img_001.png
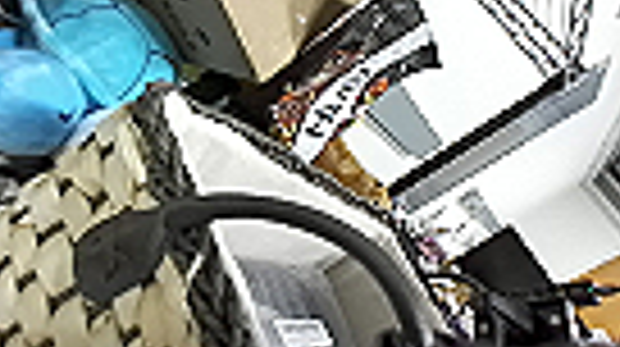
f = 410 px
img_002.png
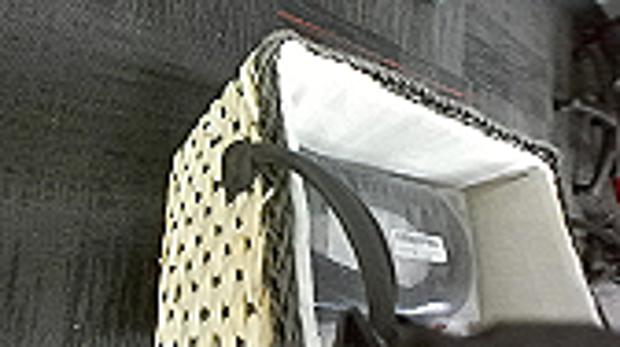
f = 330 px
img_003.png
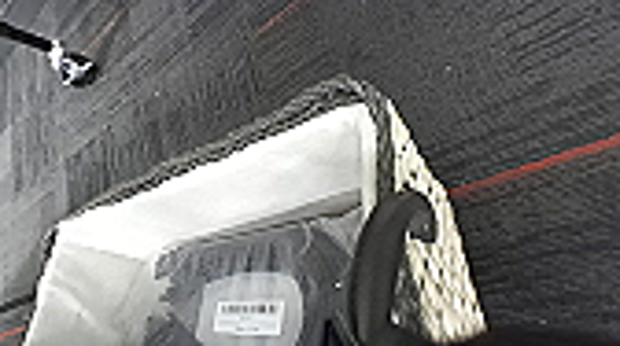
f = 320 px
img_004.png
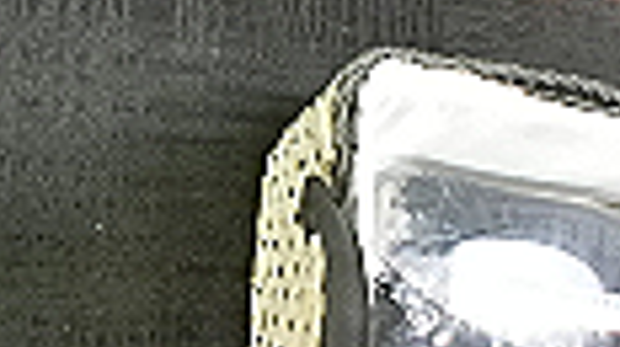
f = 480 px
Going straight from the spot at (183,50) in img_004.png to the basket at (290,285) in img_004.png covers 0.2 meters.
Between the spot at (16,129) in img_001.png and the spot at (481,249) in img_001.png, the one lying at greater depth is the spot at (481,249) in img_001.png.
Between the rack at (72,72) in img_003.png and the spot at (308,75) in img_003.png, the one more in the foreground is the spot at (308,75) in img_003.png.
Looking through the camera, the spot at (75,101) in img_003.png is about 0.8 meters away.
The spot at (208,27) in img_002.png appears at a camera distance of 0.5 meters.
